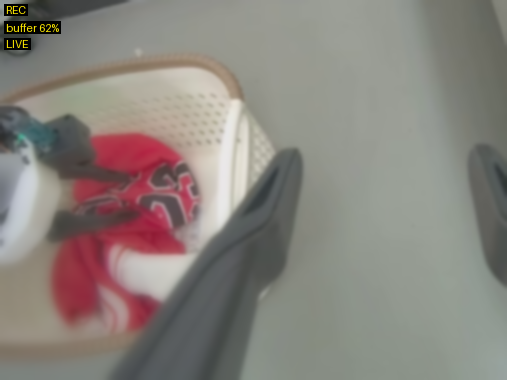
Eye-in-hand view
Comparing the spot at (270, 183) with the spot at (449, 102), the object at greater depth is the spot at (449, 102).
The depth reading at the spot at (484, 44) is 41.5 centimetres.
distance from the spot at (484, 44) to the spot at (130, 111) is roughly 38.5 centimetres
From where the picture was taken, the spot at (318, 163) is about 46.0 centimetres away.
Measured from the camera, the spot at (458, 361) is 34.6 centimetres away.
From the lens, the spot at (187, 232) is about 47.7 centimetres away.
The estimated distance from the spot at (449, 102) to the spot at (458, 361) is 25.4 centimetres.
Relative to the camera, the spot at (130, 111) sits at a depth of 45.6 centimetres.
